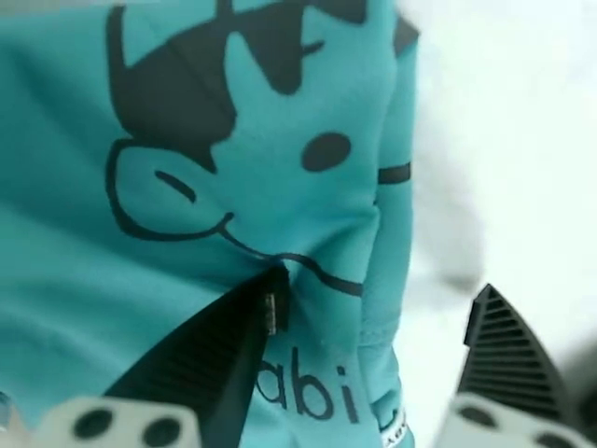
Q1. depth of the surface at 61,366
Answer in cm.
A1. The surface at 61,366 sits about 14.8 centimetres away.

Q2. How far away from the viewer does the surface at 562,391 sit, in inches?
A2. Around 3.4 inches.

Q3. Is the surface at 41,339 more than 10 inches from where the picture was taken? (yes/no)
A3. No.

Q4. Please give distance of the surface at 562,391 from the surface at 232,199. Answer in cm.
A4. My estimate is 8.9 centimetres.

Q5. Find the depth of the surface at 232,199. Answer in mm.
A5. 116 millimetres from the camera.

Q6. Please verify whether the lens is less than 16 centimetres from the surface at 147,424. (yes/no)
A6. Yes.

